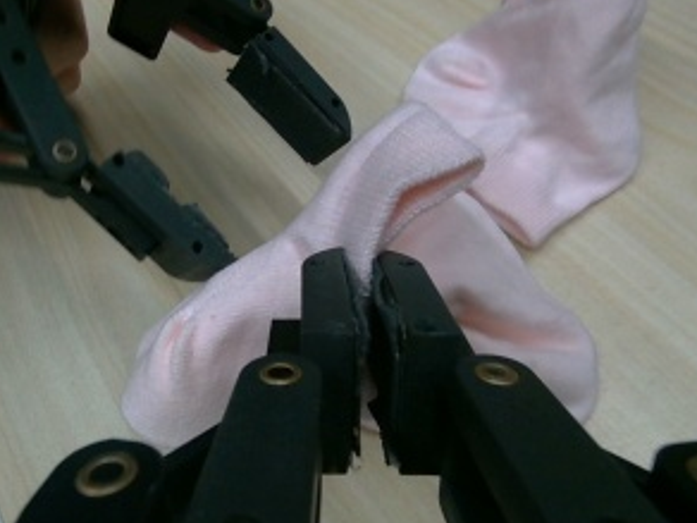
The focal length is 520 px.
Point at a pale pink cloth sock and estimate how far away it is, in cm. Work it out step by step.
Location: (528, 80)
Edges: (495, 14), (633, 165)
Apparent size = √((633 − 495)² + (165 − 14)²) = 205 px
True size ≈ 7.3 cm
Distance from the camera = focal length × true size ÷ apparent size = 520 × 7.3 ÷ 205 = 18.5 cm
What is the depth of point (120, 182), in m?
0.121
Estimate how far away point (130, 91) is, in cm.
23.1
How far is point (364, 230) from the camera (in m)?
0.104
